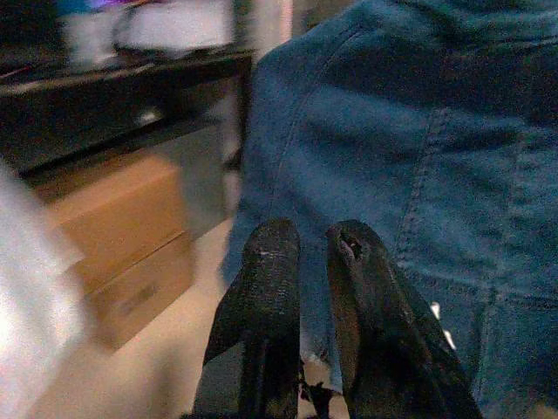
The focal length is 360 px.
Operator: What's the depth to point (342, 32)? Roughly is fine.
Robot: About 10 inches
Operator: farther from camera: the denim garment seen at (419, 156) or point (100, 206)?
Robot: Point (100, 206)
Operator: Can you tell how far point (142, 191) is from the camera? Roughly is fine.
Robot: About 34 inches
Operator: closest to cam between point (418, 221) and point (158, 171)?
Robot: Point (418, 221)
